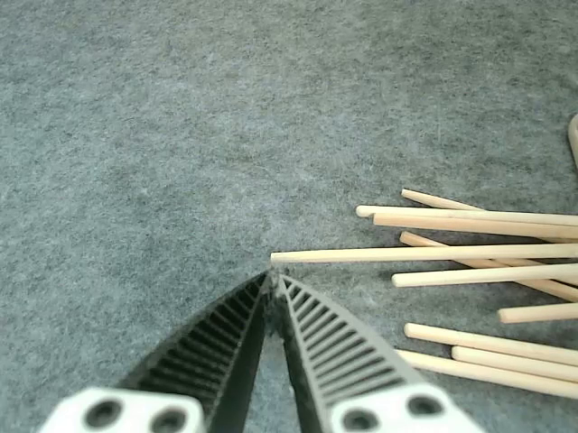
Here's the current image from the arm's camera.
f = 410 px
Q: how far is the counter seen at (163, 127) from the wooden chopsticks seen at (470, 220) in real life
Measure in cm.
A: 17.7 cm
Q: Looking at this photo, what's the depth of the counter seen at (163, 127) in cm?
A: 24.4 cm
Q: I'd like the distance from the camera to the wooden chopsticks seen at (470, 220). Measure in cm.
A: 17.7 cm
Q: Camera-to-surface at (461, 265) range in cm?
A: 17.9 cm
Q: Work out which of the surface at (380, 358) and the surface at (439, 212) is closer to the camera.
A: The surface at (380, 358)
